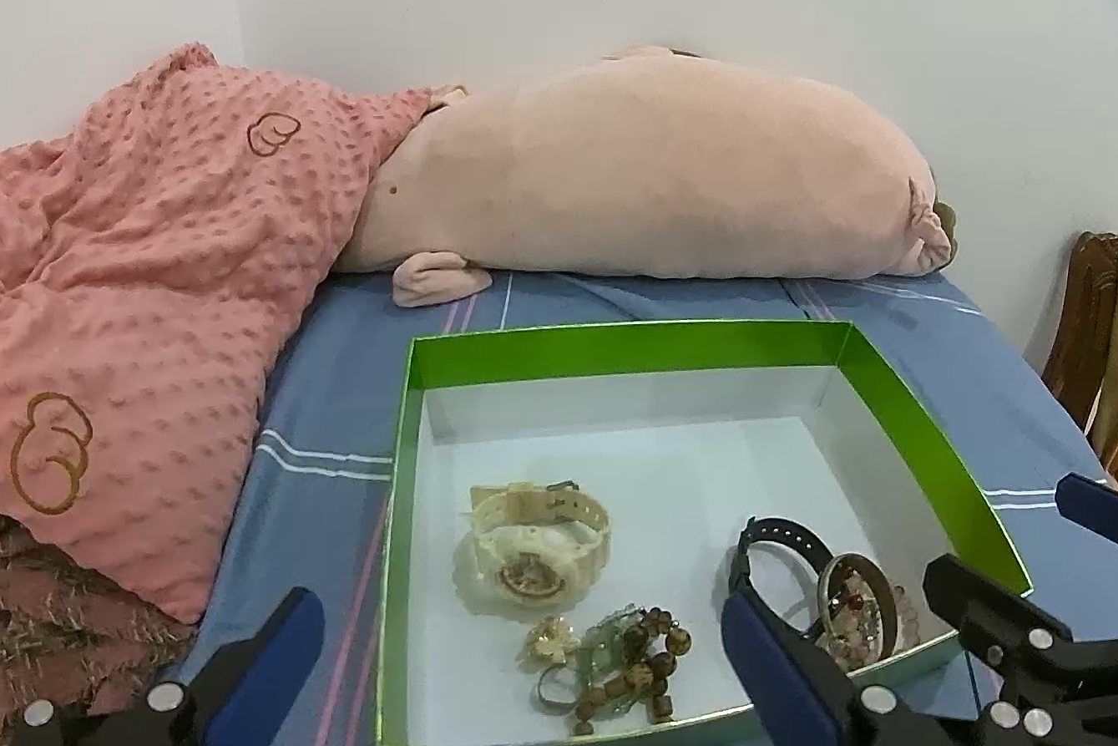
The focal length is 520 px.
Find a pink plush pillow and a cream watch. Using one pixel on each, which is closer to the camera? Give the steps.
Pink plush pillow: at (643, 164), depth ≈ 37.2 cm
Cream watch: at (536, 560), depth ≈ 21.1 cm
Comparison: 21.1 < 37.2
Closer to the camera: cream watch
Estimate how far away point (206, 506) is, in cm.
23.7
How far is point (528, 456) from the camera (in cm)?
30.0
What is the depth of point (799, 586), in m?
0.230
